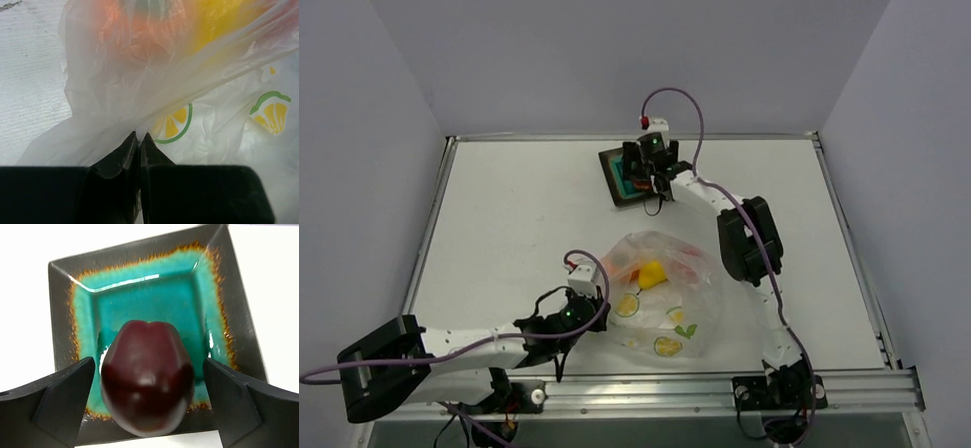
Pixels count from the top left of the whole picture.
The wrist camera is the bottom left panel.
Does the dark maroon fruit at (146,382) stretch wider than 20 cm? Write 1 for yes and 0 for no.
0
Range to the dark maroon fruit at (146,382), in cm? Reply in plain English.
The depth is 11.8 cm.
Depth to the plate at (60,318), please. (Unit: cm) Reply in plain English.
It's roughly 20.0 cm from the lens.
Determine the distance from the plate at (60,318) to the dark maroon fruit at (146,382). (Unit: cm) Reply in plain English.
About 13.4 cm, straight-line.
